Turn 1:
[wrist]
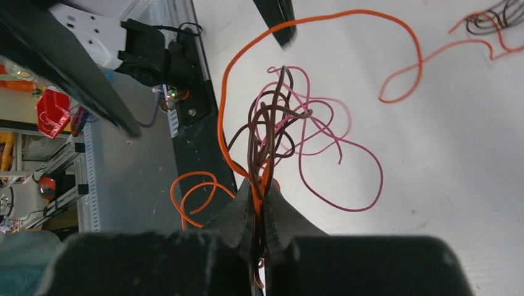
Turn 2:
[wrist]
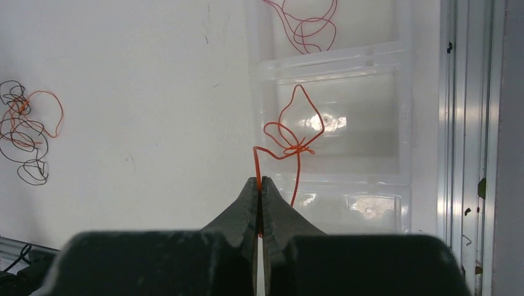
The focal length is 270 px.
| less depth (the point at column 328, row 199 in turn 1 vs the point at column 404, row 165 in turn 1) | the point at column 404, row 165 in turn 1 |
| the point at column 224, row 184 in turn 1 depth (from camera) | 46cm |
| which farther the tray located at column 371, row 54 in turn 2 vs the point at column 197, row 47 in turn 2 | the point at column 197, row 47 in turn 2 |
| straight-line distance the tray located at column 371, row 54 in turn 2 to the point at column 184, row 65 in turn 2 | 28cm |
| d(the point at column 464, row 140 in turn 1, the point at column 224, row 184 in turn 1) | 34cm |
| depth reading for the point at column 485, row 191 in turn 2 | 30cm |
